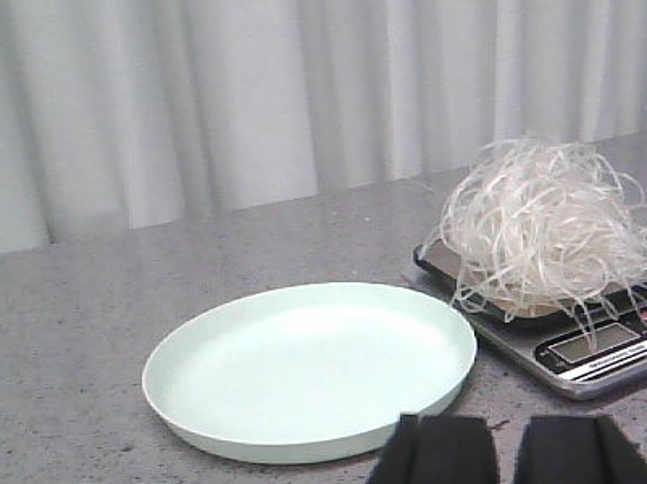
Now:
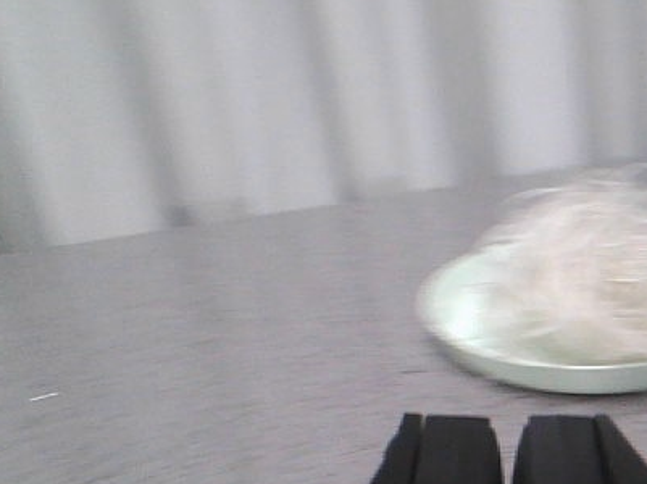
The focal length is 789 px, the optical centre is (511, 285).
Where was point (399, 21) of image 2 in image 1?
[97, 54]
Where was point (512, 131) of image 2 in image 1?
[234, 163]
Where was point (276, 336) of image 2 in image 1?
out of view
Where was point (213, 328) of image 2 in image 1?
out of view
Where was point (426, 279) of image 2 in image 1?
[143, 339]
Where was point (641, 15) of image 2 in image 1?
[359, 50]
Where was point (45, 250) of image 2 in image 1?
out of view
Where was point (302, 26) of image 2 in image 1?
out of view
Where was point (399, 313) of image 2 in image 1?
[112, 381]
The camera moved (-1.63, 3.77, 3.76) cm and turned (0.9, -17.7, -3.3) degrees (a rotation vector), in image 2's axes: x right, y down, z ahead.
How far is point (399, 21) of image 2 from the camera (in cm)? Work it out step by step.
Match in image 1: (97, 54)
Lens distortion: small
With the camera's turn undone = (97, 54) rotated by (-0.9, 17.7, 3.3) degrees = (385, 75)
Shift in y = 75 - 21 = 54 px
Pixels from centre = 75 - 285 = -210 px
Depth = (focal length × move down - pixels from centre × move ahead) / shift = (789 × 3.77 - (-210) × 3.76) / 54 = (2974.53 - (-789.6)) / 54 = 3764.13 / 54 = 69.7 cm
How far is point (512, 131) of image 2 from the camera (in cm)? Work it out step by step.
Match in image 1: (234, 163)
Lens distortion: small
With the camera's turn undone = (234, 163) rotated by (-0.9, 17.7, 3.3) degrees = (495, 174)
Shift in y = 174 - 131 = 43 px
Pixels from centre = 174 - 285 = -111 px
Depth = (focal length × move down - pixels from centre × move ahead) / shift = (789 × 3.77 - (-111) × 3.76) / 43 = (2974.53 - (-417.36)) / 43 = 3391.89 / 43 = 78.9 cm
